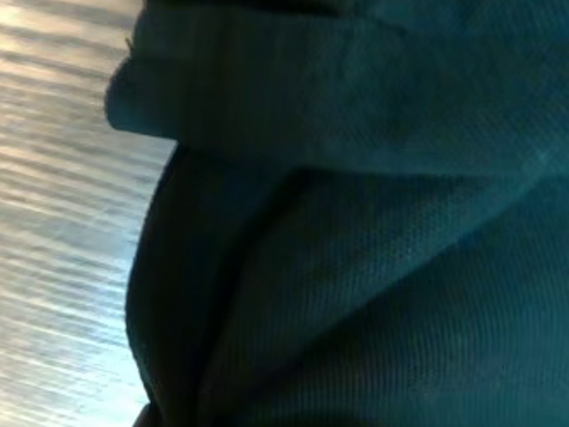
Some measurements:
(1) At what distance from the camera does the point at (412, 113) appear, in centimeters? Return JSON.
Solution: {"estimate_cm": 12.8}
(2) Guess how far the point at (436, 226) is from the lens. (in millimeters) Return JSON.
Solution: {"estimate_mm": 136}
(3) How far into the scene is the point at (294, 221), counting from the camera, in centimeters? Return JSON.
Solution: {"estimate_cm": 13.0}
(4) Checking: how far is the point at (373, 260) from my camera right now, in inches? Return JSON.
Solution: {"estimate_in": 5.2}
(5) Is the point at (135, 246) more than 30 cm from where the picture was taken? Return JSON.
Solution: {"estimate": false}
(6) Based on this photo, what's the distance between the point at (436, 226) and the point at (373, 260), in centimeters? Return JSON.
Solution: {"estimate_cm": 1.7}
